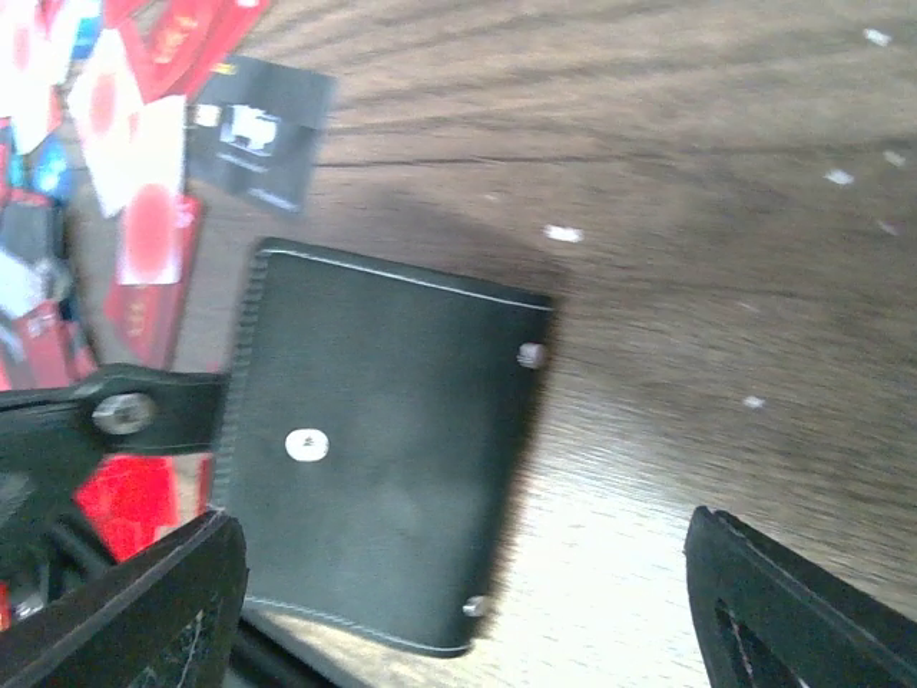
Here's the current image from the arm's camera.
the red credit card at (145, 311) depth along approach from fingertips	7.1 inches
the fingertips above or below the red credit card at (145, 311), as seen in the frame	Below
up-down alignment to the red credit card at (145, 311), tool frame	1.2 inches down
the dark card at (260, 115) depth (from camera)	8.7 inches
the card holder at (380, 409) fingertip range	2.4 inches
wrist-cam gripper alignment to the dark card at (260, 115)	3.2 inches to the left; 2.4 inches up
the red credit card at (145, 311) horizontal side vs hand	Left
